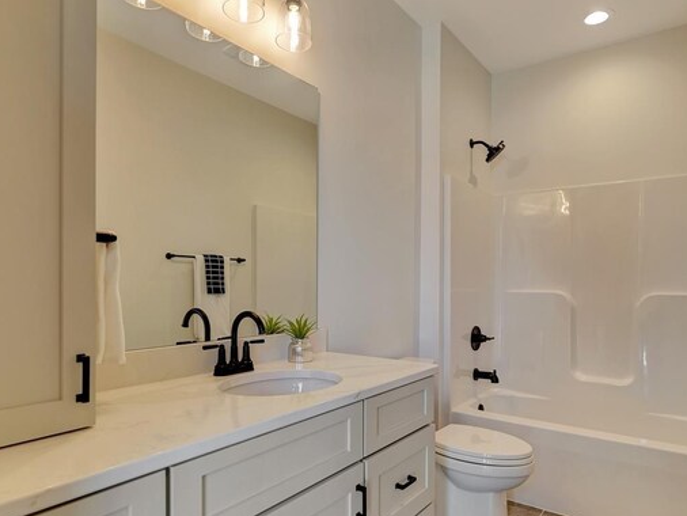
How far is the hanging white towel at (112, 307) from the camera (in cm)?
111.8
